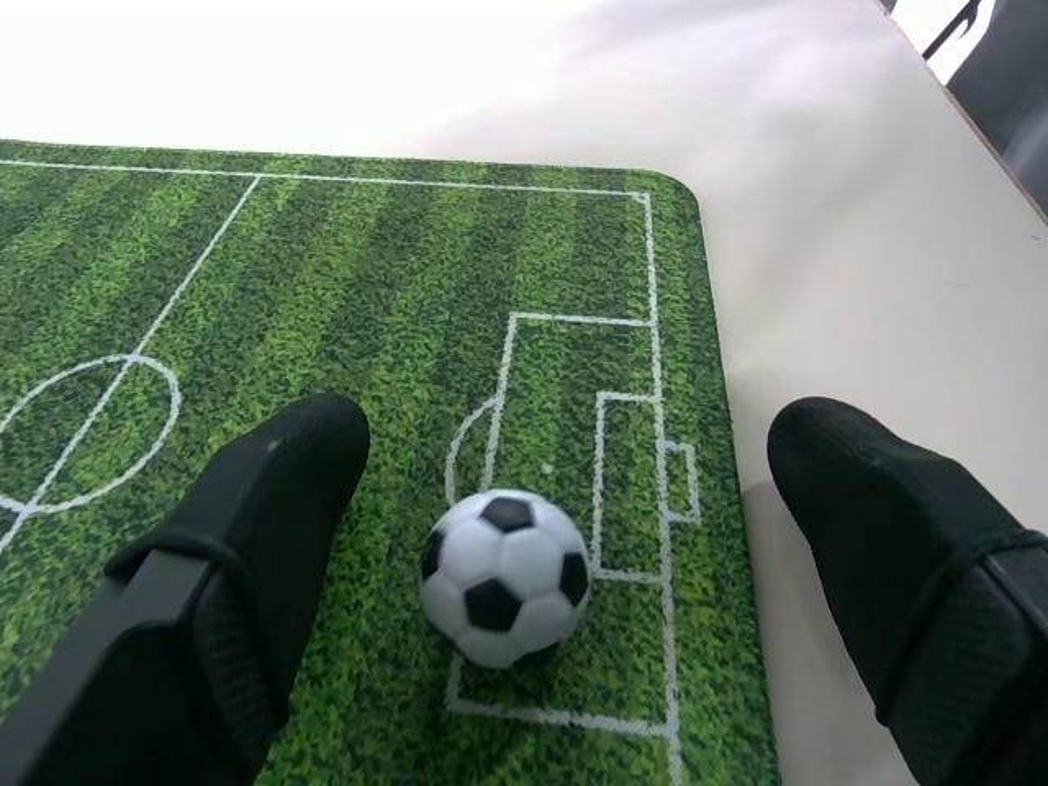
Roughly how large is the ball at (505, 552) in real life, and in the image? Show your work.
Actual span ≈ 2.2 cm
Endpoints: (505, 490), (505, 667)
Apparent span = 667 − 490 = 177 px
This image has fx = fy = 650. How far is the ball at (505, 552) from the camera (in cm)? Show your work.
Distance = focal length × actual span / apparent span = 650 × 2.2 / 177 = 8.1 cm
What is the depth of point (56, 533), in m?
0.102
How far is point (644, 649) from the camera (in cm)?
9.0
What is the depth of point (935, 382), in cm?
12.5
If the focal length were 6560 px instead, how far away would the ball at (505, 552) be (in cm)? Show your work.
Distance = focal length × actual span / apparent span = 6560 × 2.2 / 177 = 81.5 cm
